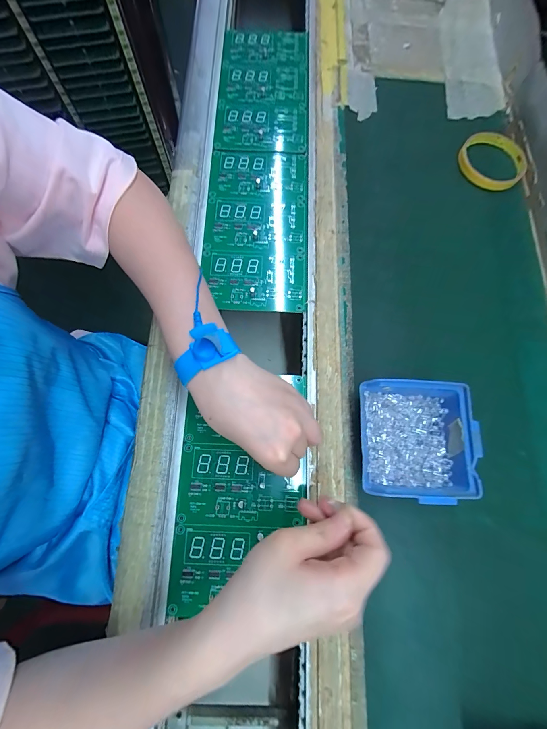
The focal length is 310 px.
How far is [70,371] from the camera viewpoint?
12.07 inches

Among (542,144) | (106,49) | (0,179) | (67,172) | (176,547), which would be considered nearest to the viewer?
(0,179)

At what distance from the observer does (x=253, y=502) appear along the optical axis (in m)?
0.301

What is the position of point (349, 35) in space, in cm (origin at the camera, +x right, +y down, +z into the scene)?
(11.8, -51.7, 52.8)

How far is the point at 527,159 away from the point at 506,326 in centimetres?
24.1

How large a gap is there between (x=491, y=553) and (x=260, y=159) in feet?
1.746

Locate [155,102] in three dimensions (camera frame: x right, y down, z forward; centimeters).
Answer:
(-27.8, -60.4, 74.7)

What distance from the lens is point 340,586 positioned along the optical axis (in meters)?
0.179

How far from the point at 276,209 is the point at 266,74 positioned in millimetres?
254

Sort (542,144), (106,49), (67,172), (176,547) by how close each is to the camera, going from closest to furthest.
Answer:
(67,172) < (176,547) < (542,144) < (106,49)

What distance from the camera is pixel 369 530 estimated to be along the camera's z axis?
21.1cm

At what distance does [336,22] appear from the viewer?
548mm

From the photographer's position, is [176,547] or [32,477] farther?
[176,547]

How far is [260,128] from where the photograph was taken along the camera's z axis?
0.454 m

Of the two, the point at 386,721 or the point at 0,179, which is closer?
the point at 0,179

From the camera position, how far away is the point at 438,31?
21.81 inches

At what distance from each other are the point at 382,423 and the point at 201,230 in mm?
315

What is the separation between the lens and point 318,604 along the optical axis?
0.174 meters

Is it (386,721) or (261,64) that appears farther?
(261,64)

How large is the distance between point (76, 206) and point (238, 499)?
0.299 metres

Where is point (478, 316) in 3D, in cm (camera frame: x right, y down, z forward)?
(24.4, -5.4, 38.6)

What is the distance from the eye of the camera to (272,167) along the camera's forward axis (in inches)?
17.31

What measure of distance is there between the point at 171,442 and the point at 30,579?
0.270 meters
